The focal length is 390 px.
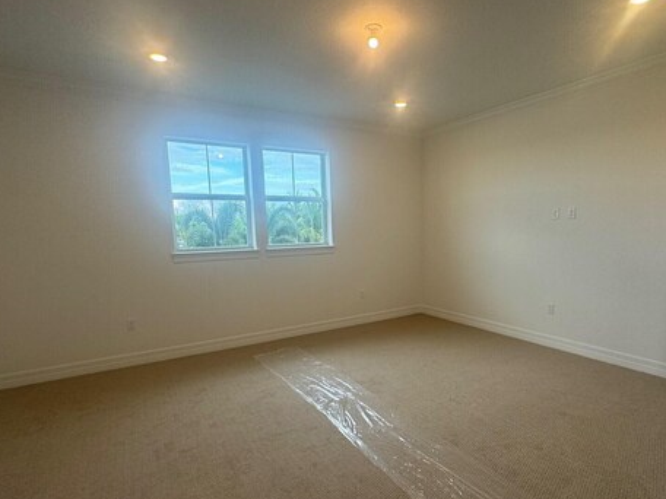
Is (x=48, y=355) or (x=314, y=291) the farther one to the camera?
(x=314, y=291)

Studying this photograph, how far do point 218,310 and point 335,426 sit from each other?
2149mm

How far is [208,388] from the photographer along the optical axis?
121 inches

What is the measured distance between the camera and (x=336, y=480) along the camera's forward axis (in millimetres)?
1848

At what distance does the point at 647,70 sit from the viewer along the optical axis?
297 cm

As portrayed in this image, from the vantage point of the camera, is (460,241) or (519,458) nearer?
(519,458)

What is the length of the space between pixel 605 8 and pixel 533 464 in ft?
8.52

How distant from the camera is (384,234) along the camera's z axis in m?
5.06

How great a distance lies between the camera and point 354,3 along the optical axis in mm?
2275

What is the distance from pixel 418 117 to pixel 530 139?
1.28 metres

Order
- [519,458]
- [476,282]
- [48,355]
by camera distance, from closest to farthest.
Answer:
[519,458], [48,355], [476,282]

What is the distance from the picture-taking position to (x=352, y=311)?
487 centimetres

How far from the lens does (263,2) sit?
2284 millimetres

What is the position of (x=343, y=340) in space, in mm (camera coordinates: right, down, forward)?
(142, 1039, 4215)

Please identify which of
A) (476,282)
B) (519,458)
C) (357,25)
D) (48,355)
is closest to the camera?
(519,458)

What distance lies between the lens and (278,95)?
3.78 metres

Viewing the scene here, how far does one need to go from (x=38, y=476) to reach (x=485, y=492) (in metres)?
2.30

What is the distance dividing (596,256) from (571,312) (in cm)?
60

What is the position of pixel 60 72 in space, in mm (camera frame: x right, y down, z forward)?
(-2057, -1326, 3293)

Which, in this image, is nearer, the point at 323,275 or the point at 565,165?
the point at 565,165

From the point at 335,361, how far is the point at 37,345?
2517mm

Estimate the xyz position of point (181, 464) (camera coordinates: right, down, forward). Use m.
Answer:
(-0.82, 1.19, 2.08)

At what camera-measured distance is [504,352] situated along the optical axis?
3.59 metres
